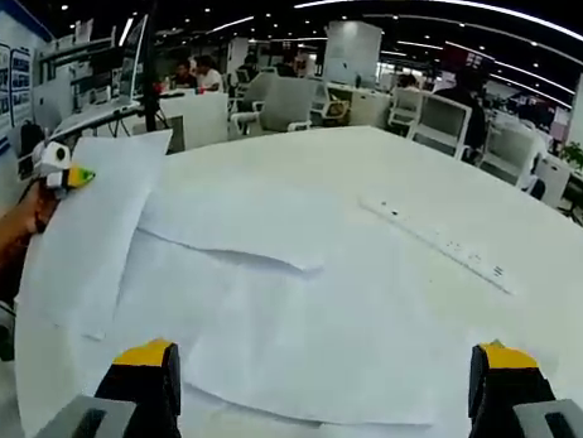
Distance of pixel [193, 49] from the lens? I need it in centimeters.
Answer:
About 506.0 cm from the camera.
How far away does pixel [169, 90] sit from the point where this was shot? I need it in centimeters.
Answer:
It's about 267.3 cm away.
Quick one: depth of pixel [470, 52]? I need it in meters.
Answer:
It's roughly 1.869 m from the lens.
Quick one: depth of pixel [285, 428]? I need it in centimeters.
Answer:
About 15.0 cm from the camera.
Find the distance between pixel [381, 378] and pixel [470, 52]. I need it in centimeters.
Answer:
Roughly 304.7 cm in a straight line.
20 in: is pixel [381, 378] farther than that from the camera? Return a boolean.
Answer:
False
